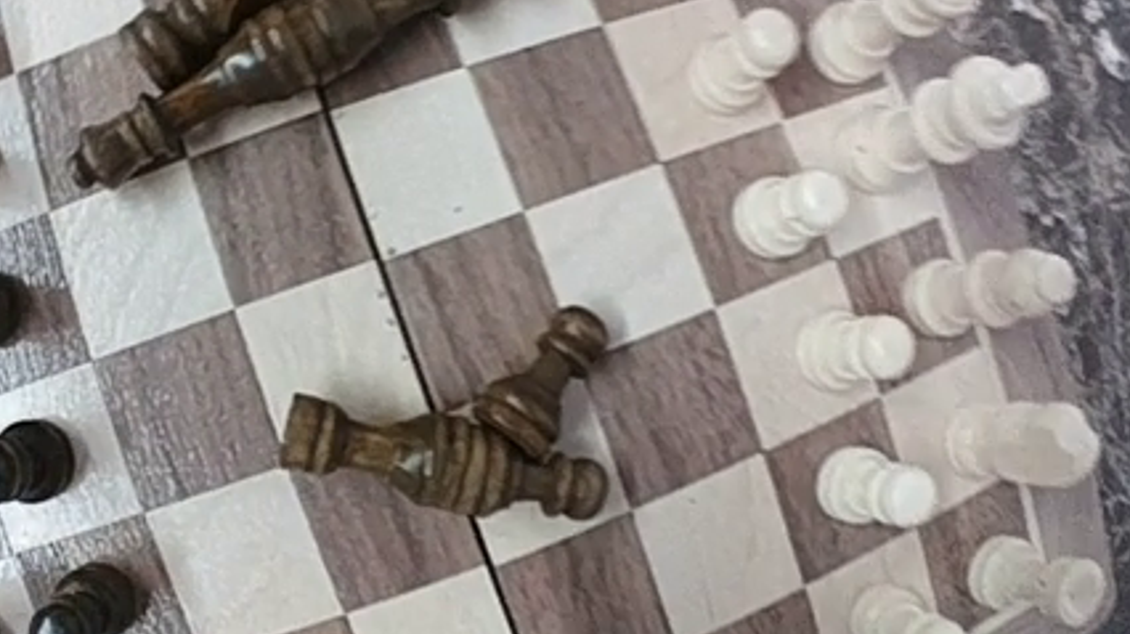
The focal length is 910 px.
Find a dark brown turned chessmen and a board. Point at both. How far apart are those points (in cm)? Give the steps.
Dark brown turned chessmen: at (298, 43), depth ≈ 15.5 cm
Board: at (370, 242), depth ≈ 17.1 cm
Difference across the image ≈ 3.6 cm
Depth difference = 17.1 - 15.5 = 1.6 cm
Total distance = sqrt(difference across the image^2 + depth difference^2) = sqrt(3.6^2 + 1.6^2) = 3.9 cm
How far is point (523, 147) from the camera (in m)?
0.174
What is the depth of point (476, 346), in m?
0.170
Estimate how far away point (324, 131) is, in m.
0.172
